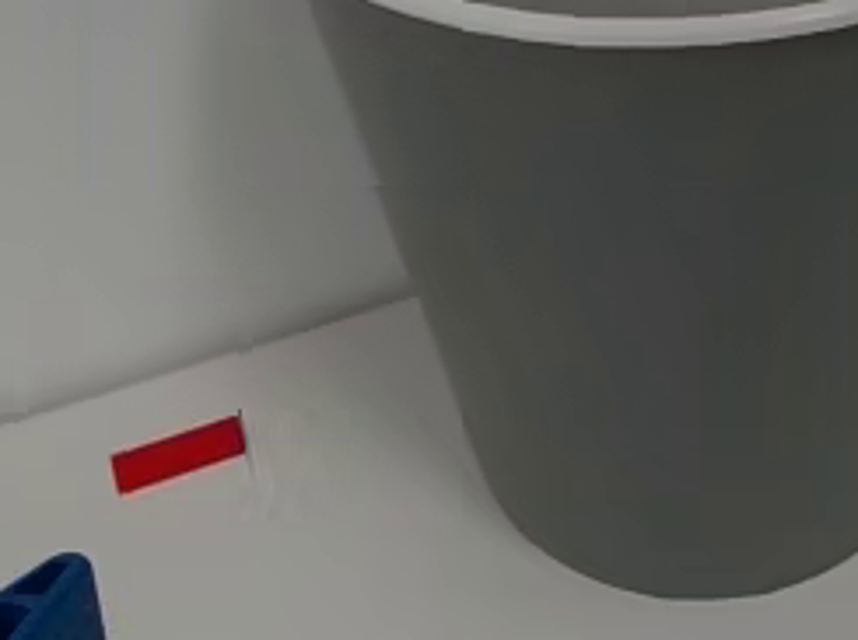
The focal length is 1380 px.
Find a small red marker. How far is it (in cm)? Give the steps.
Position in the image: (180, 456)
Edge pixels: (114, 477), (247, 435)
Apparent span = √((247 - 114)² + (477 - 435)²) = 139 px
Real span ≈ 4.6 cm
Depth = focal length × real span / apparent span = 1380 × 4.6 / 139 = 45.7 cm
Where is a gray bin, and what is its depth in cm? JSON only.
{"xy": [695, 117], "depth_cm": 26.7}
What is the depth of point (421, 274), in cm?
37.0
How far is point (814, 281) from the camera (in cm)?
31.5
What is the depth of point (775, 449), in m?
0.366
